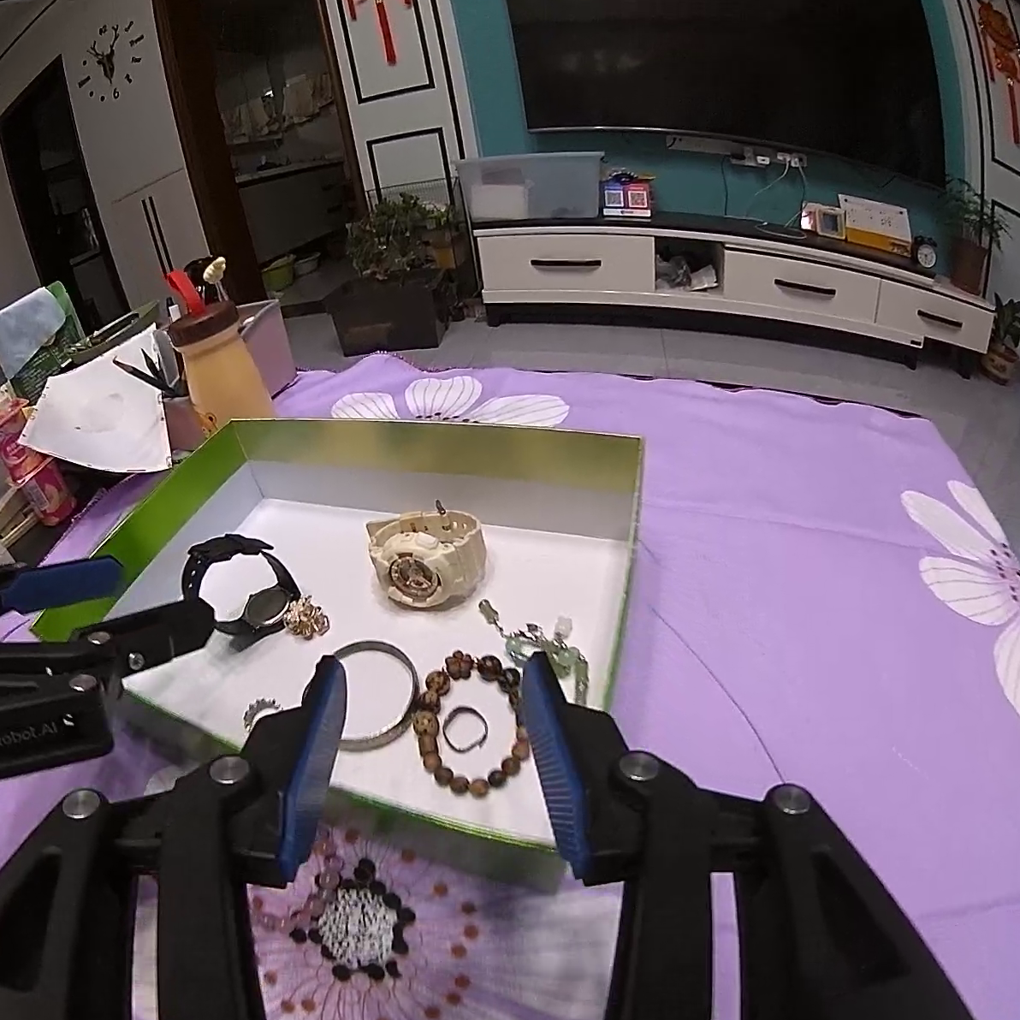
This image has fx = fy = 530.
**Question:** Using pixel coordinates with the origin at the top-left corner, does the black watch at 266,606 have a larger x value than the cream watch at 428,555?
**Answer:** no

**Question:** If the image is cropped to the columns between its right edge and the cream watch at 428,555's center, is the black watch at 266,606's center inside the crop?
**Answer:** no

